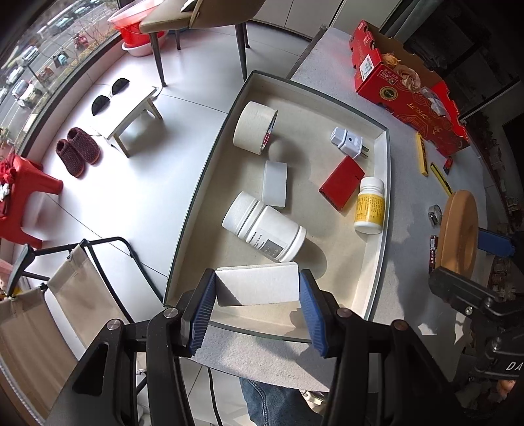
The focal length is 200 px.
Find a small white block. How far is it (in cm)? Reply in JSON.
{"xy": [275, 183], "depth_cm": 19.7}
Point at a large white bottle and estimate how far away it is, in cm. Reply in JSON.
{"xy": [265, 227], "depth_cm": 16.0}
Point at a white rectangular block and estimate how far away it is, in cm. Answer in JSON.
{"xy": [259, 285], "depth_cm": 10.6}
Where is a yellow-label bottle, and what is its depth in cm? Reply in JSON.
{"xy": [369, 206], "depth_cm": 19.2}
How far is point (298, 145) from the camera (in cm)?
21.9
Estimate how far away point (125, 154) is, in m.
0.671
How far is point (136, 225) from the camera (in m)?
0.659
